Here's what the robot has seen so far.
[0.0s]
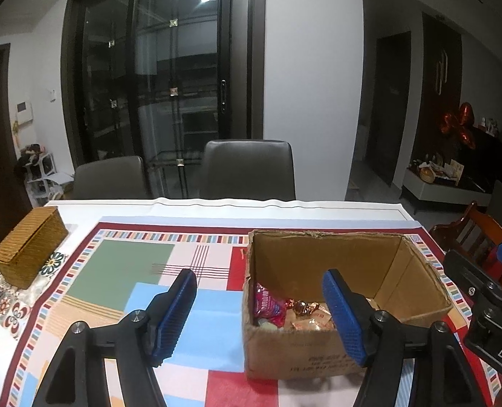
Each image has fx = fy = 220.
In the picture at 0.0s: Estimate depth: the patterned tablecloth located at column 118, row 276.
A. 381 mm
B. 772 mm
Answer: A
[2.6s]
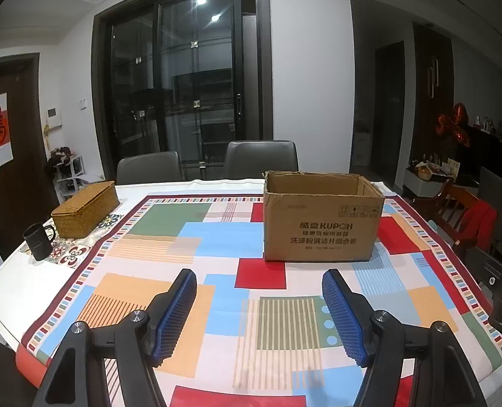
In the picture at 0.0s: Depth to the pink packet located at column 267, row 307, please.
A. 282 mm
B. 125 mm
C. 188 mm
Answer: A
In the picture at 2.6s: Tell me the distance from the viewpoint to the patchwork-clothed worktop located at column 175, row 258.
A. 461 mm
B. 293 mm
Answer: A
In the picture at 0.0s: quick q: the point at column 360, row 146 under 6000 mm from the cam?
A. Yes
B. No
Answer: A
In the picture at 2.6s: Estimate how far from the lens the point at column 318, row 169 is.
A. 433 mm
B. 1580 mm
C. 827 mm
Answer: B
